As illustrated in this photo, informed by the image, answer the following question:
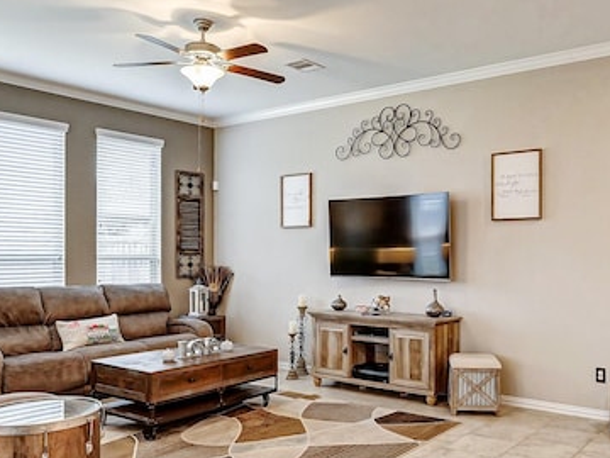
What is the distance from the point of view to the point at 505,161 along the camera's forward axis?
5.17m

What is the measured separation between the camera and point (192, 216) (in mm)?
7483

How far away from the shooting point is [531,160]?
5020 millimetres

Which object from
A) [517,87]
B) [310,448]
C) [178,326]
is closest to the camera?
[310,448]

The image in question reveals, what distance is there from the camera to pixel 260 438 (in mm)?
4274

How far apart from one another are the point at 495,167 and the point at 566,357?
1728mm

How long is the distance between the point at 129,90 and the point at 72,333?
2.48 metres

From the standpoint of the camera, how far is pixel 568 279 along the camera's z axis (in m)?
4.78

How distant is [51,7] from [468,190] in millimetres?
3563

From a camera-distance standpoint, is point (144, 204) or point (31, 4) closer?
point (31, 4)

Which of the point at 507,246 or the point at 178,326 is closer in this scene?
the point at 507,246

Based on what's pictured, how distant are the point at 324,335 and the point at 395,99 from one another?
2438 millimetres

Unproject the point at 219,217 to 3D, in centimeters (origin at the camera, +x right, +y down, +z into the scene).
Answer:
(-105, -13, 765)

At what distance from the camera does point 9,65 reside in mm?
5630

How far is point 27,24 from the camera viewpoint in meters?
4.60

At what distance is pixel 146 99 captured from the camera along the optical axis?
22.1 ft

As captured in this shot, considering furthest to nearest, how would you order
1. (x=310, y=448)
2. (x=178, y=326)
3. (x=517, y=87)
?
(x=178, y=326)
(x=517, y=87)
(x=310, y=448)

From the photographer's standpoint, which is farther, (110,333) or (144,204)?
(144,204)

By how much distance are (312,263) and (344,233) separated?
653 millimetres

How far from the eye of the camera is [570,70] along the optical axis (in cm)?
483

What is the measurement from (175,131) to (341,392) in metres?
3.72

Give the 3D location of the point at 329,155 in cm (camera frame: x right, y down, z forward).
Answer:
(28, -79, 650)

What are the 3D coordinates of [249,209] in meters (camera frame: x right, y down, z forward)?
(-0.64, -0.23, 7.28)
